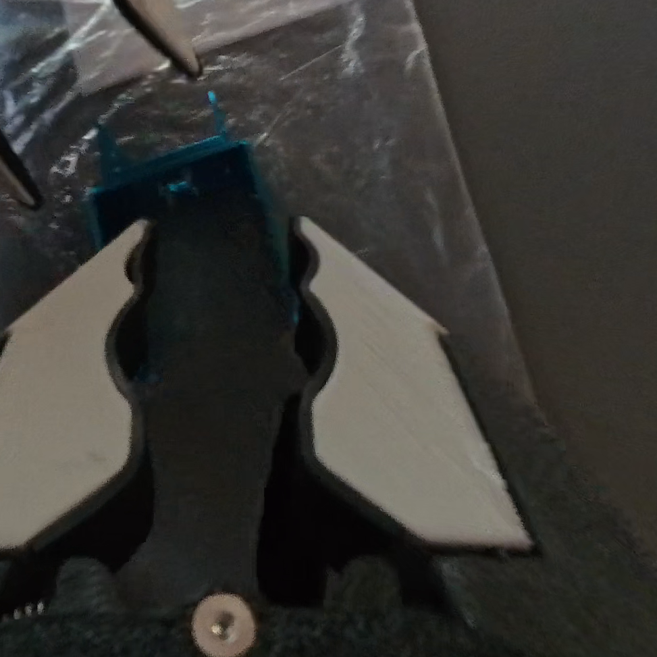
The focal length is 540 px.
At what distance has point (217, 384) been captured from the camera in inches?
7.12

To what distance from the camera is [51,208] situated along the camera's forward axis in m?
0.192

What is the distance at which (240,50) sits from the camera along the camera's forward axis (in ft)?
0.660

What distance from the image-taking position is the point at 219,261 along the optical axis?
188mm

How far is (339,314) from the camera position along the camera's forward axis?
101mm

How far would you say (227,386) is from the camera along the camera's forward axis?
18.1 cm

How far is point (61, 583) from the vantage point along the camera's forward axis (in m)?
0.057

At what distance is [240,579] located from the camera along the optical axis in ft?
0.562

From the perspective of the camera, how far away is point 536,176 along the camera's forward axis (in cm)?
19.1
